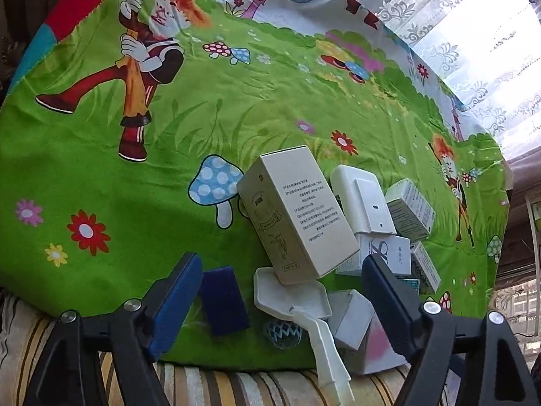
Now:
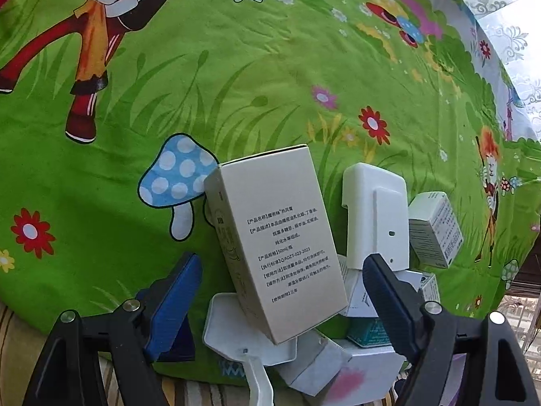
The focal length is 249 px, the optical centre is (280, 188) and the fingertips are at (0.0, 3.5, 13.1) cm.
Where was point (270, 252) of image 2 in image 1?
[301, 206]
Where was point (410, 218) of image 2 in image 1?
[387, 202]
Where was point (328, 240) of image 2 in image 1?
[333, 201]
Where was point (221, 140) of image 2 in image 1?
[243, 158]
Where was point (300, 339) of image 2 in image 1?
[329, 295]
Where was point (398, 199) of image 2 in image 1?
[374, 186]
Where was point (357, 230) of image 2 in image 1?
[350, 207]
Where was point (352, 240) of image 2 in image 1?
[348, 215]
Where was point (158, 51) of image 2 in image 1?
[186, 99]
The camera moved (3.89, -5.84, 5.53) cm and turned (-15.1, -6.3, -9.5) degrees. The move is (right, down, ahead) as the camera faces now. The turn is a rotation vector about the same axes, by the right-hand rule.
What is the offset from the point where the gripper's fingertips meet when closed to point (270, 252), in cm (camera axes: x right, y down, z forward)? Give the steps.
In image 1: (301, 206)
Lens distortion: small
With the camera's turn undone = (301, 206) rotated by (15.1, 6.3, 9.5) degrees = (332, 145)
Shift in y = 145 - 252 = -107 px
Pixels from centre = 145 - 188 = -43 px
Depth = (focal length * move down - pixels from centre * move ahead) / shift = (249 * (-5.84) - (-43) * 5.53) / (-107) = (-1454.16 - (-237.79)) / (-107) = -1216.37 / (-107) = 11.4 cm
Right of the camera = (x - centre x) * depth / focal length = (270 - 280) * 11.4 / 249 = -0.5 cm
Down from the camera = (y - centre y) * depth / focal length = (252 - 188) * 11.4 / 249 = 2.9 cm
Offset = (right, down, depth) - fingertips = (-0.5, 2.9, 11.4) - (0.0, 3.5, 13.1) = (-0.5, -0.6, -1.7) cm
Between the fingers? yes
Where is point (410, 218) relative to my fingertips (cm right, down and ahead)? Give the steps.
In image 1: (387, 202)
Lens distortion: noticeable, but triangulation still works here
With the camera's turn undone = (387, 202) rotated by (15.1, 6.3, 9.5) degrees = (424, 156)
Shift in y = 156 - 218 = -62 px
Pixels from centre = 156 - 188 = -32 px
Depth = (focal length * move down - pixels from centre * move ahead) / shift = (249 * (-5.84) - (-32) * 5.53) / (-62) = (-1454.16 - (-176.96)) / (-62) = -1277.2 / (-62) = 20.6 cm
Right of the camera ~ 11.9 cm
Down from the camera ~ 2.8 cm
Offset = (right, down, depth) - fingertips = (11.9, 2.8, 20.6) - (0.0, 3.5, 13.1) = (11.9, -0.7, 7.5) cm
Between the fingers? no
